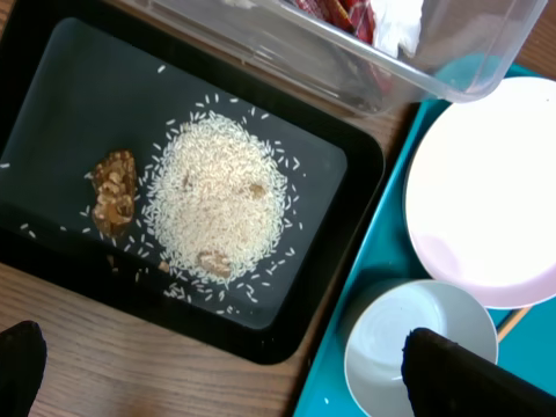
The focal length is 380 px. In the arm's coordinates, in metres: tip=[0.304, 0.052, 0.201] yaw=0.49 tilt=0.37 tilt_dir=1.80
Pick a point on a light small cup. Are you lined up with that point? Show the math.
Light small cup: pixel (401, 306)
Spot straight below the gripper: (198, 227)
Offset right in the picture ≈ 0.170 m
Offset up in the picture ≈ -0.068 m
Picture right, in the arm's axes = (cos(yaw), sin(yaw)) = (cos(0.49), sin(0.49)) = (0.882, 0.471)
Picture up, in the arm's axes = (-sin(yaw), cos(yaw)) = (-0.471, 0.882)
Move = offset right × picture right + offset up × picture up = 0.170 × (0.882, 0.471) + (-0.068) × (-0.471, 0.882) = (0.182, 0.020) m
Goal = tip + move = (0.304, 0.052) + (0.182, 0.020) = (0.486, 0.072) m
Distance to move = √(0.182² + 0.020²) = 0.183 m
Lined up (within 0.02 m)? 0.183 ≥ 0.02, so no
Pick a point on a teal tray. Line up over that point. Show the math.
Teal tray: pixel (547, 353)
Spot straight below the gripper: (198, 227)
Offset right in the picture ≈ 0.320 m
Offset up in the picture ≈ -0.121 m
Picture right, in the arm's axes = (cos(yaw), sin(yaw)) = (cos(0.49), sin(0.49)) = (0.882, 0.471)
Picture up, in the arm's axes = (-sin(yaw), cos(yaw)) = (-0.471, 0.882)
Move = offset right × picture right + offset up × picture up = 0.320 × (0.882, 0.471) + (-0.121) × (-0.471, 0.882) = (0.339, 0.044) m
Goal = tip + move = (0.304, 0.052) + (0.339, 0.044) = (0.643, 0.096) m
Distance to move = √(0.339² + 0.044²) = 0.342 m
Lined up already (within 0.02 m)? 0.342 ≥ 0.02, so no
